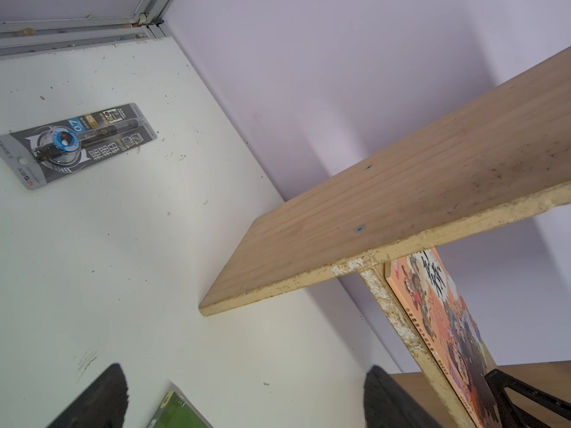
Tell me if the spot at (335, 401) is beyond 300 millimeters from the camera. yes
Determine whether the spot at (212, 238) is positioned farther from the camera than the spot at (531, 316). no
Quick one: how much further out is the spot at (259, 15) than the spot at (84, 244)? The spot at (259, 15) is farther by 223 millimeters.
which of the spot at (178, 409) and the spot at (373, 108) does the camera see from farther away I think the spot at (373, 108).
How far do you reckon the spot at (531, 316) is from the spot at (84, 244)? roughly 789 millimeters
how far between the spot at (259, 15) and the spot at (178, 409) Close to 544 millimeters.
